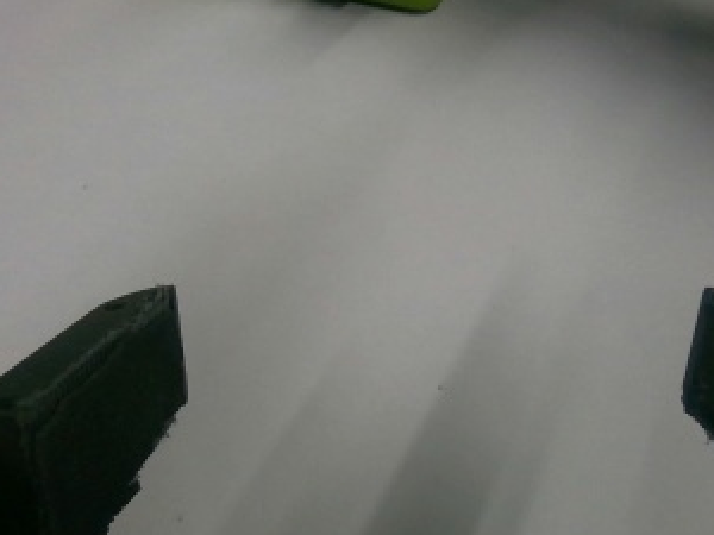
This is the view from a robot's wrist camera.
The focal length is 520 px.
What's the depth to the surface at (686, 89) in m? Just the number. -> 0.224
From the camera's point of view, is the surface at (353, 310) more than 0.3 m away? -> No
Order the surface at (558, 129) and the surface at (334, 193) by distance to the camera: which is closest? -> surface at (334, 193)
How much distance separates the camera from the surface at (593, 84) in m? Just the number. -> 0.218
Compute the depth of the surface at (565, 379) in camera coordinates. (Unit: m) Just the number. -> 0.148
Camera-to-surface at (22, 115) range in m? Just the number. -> 0.179
